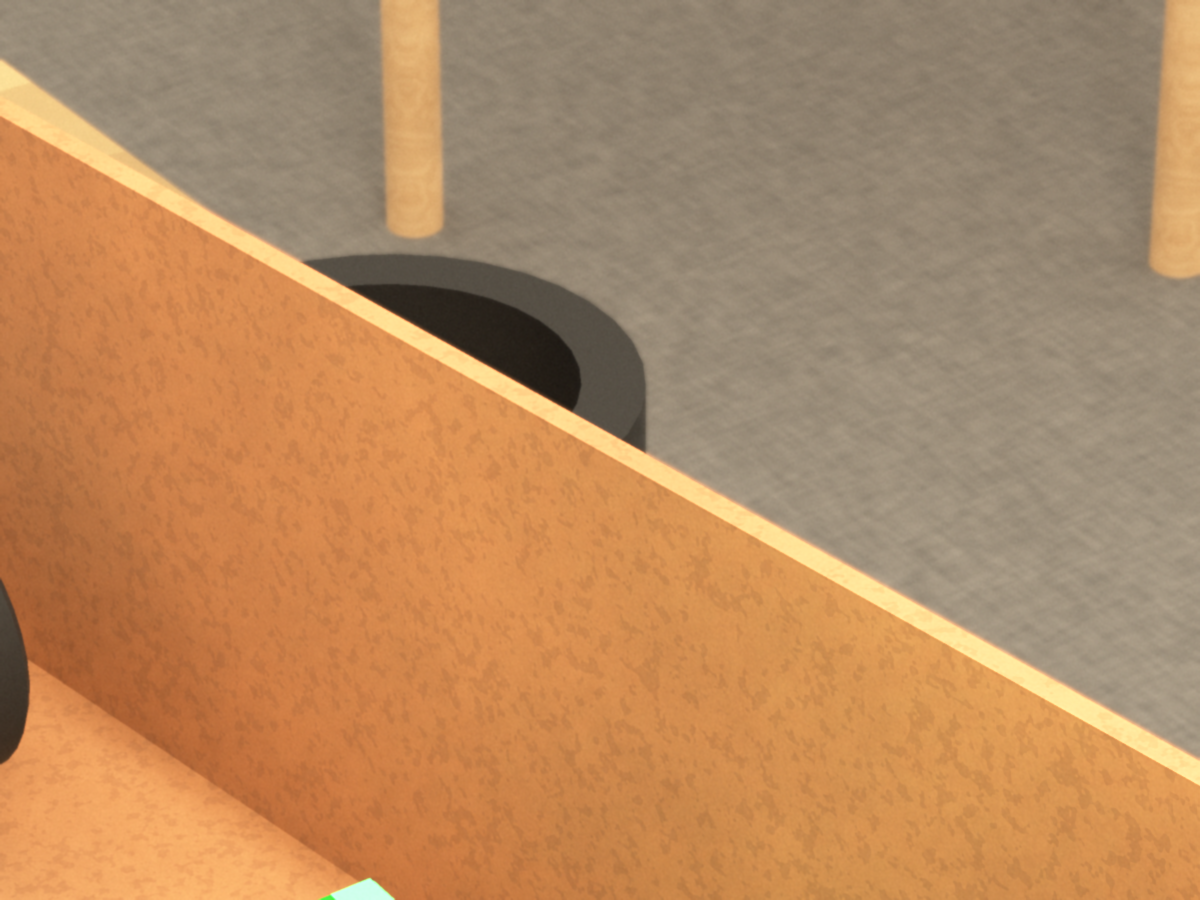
Tell me the distance from the viewpoint to point x=685, y=551.
It's about 751 mm away.

camera to point x=454, y=793 distance pls
825 mm or so.

Which is at less depth: point x=880, y=861 or point x=705, y=380?
Should be point x=880, y=861.

Which is more close to camera, point x=1049, y=468 or point x=79, y=725?
Looks like point x=79, y=725.

